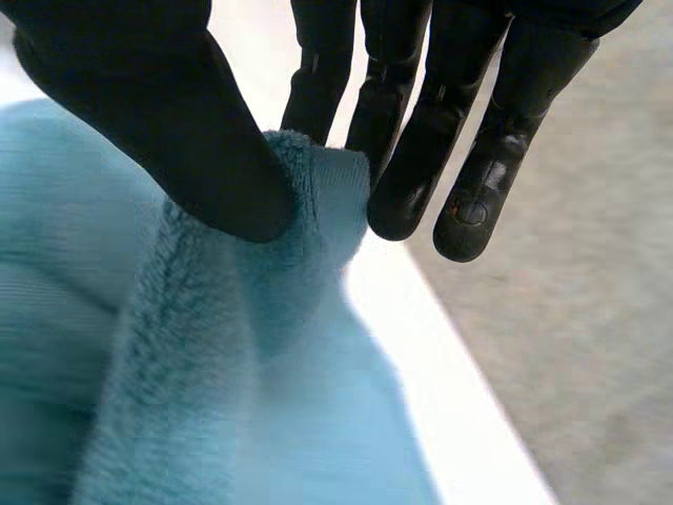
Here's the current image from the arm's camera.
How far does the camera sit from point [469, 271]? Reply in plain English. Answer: Point [469, 271] has a depth from the camera of 647 millimeters.
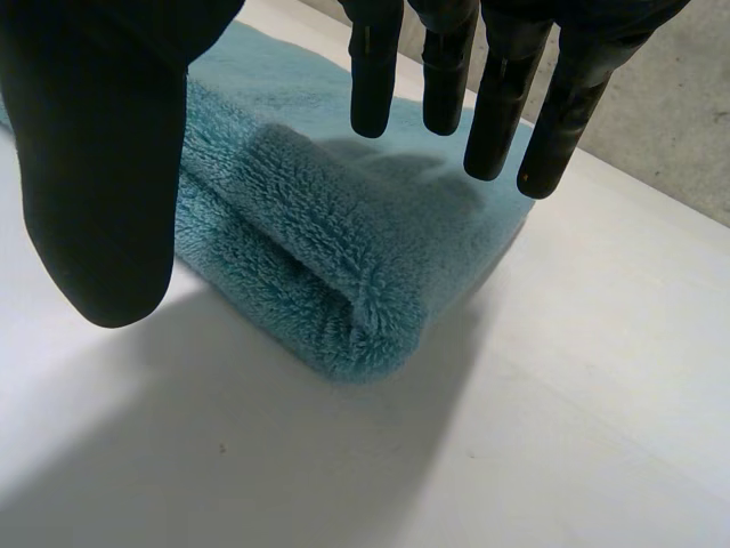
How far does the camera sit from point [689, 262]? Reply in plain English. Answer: Point [689, 262] has a depth from the camera of 461 millimeters.
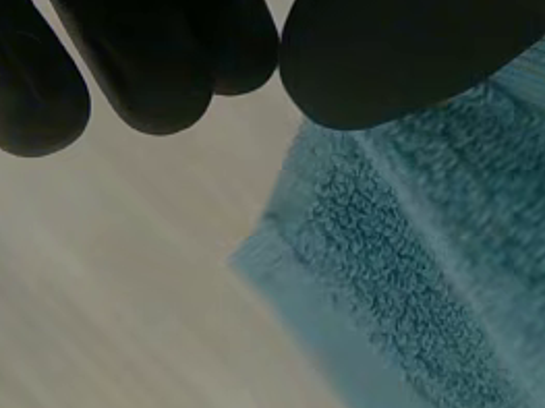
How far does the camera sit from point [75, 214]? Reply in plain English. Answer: Point [75, 214] has a depth from the camera of 538 millimeters.
